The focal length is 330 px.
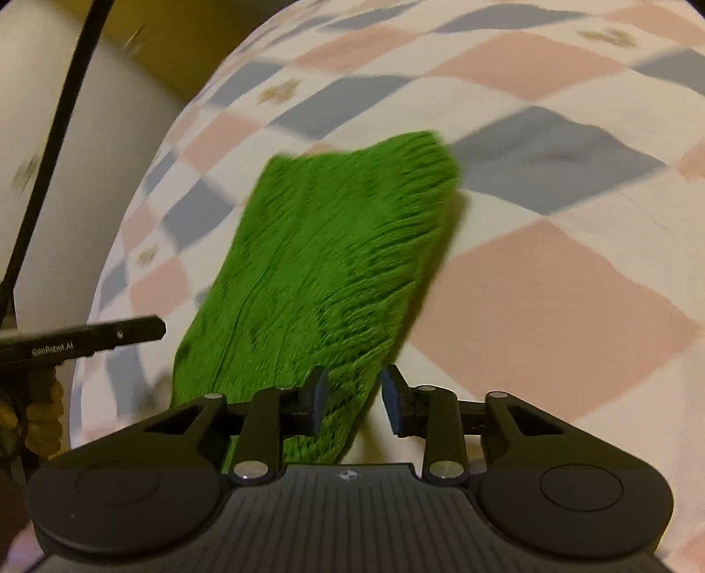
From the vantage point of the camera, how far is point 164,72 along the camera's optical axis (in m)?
1.242

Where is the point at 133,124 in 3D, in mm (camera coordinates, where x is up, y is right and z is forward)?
(913, -1137, 1247)

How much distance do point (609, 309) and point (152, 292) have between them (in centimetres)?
55.5

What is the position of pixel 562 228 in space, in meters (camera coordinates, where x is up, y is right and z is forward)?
(0.049, 0.142, 0.188)

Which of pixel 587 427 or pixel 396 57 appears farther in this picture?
pixel 396 57

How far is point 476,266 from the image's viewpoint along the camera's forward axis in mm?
209

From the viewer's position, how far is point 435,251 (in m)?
0.230

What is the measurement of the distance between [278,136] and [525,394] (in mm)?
430

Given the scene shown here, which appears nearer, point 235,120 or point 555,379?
point 555,379

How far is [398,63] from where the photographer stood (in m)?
0.342

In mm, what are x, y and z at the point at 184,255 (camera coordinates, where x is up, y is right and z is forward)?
(68, -252, 446)

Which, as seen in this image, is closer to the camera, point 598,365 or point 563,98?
point 598,365

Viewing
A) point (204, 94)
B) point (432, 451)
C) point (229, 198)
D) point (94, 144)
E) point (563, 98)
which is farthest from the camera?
point (94, 144)

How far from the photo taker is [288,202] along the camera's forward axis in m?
0.250

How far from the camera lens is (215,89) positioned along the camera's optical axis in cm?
57.9

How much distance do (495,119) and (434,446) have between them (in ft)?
0.934

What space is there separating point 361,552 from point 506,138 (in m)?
0.293

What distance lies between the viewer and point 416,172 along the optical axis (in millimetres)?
187

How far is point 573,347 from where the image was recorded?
0.157m

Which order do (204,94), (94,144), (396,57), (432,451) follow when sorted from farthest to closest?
(94,144), (204,94), (396,57), (432,451)

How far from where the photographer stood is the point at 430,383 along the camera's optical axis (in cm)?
19.2

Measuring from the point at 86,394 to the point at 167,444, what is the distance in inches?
25.17

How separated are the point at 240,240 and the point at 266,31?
960 millimetres
